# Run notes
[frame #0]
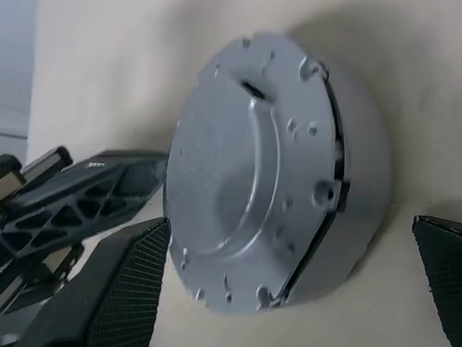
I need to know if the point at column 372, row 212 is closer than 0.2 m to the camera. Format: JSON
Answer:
{"value": true}
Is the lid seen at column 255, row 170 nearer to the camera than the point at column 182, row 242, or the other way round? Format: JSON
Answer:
{"value": "lid seen at column 255, row 170"}
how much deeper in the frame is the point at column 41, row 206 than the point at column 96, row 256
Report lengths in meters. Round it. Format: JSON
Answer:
{"value_m": 0.08}
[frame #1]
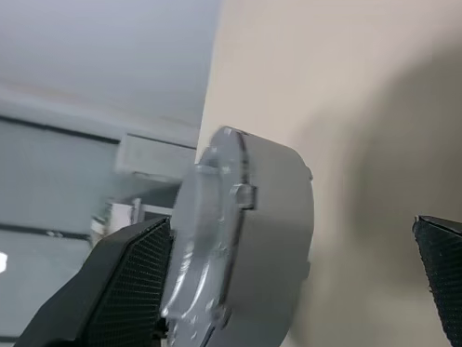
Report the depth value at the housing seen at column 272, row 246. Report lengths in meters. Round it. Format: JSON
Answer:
{"value_m": 0.09}
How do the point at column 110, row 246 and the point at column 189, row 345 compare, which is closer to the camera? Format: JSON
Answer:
{"value": "point at column 110, row 246"}
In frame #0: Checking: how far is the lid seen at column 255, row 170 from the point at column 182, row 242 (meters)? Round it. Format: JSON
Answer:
{"value_m": 0.04}
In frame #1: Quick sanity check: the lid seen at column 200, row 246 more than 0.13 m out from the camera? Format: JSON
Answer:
{"value": false}
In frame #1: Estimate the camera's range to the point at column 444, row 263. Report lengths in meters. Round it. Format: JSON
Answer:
{"value_m": 0.08}
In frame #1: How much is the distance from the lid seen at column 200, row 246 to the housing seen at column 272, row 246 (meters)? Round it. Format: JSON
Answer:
{"value_m": 0.02}
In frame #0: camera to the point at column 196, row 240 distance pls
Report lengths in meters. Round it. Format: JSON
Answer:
{"value_m": 0.12}
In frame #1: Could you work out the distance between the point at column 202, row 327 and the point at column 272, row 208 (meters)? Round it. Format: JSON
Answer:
{"value_m": 0.04}
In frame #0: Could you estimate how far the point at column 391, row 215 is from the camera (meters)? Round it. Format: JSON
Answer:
{"value_m": 0.11}
